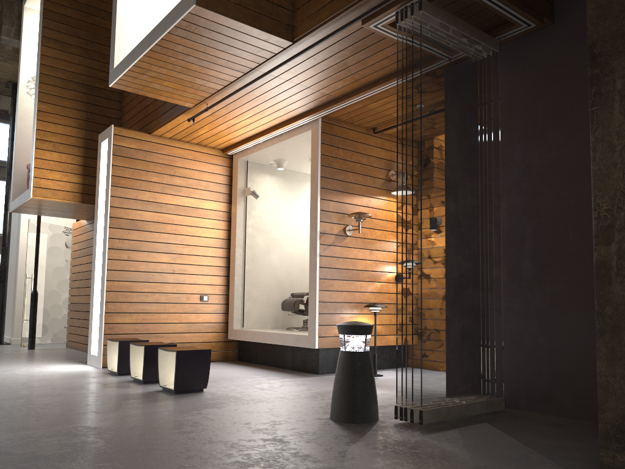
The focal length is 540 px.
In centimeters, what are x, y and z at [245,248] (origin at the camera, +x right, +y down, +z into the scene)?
(-97, -18, 781)

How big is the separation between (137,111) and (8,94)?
536cm

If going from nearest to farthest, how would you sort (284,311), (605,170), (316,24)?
(605,170) < (316,24) < (284,311)

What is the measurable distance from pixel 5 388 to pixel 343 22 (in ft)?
14.5

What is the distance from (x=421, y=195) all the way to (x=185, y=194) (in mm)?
4555

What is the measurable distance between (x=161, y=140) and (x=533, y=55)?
4.82m

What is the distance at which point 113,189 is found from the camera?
271 inches

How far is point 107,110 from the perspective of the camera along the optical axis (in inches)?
318

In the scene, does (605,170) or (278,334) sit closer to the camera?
(605,170)

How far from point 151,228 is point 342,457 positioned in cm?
509

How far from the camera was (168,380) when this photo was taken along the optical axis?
5106mm

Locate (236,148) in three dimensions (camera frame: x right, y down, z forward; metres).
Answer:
(-1.07, -1.59, 7.58)

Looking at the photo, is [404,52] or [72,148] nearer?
[404,52]

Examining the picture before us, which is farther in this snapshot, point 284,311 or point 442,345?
point 284,311

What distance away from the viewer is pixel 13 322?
1040cm

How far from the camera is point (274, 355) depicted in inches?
280

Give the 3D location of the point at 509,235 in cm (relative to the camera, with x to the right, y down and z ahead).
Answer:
(164, -22, 448)

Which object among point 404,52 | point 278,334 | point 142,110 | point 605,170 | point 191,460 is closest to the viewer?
point 605,170

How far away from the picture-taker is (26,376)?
5847 mm

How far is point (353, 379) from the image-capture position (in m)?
3.76

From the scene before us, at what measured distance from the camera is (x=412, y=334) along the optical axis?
371 cm

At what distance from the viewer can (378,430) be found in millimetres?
3509

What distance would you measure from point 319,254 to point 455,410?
287cm
